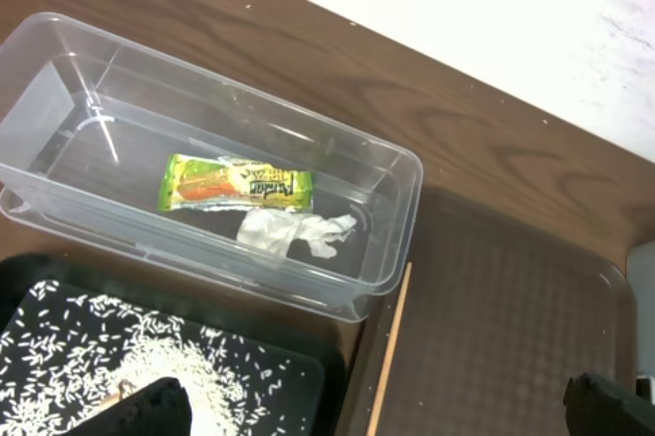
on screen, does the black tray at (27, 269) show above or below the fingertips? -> above
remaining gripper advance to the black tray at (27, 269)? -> 9.1 inches
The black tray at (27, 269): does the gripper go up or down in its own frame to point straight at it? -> down
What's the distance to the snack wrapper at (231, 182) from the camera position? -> 16.1 inches
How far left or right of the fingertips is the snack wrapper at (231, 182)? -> left by 5.3 inches
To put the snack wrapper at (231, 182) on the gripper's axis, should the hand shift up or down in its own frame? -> down
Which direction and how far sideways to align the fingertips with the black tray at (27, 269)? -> left by 10.9 inches
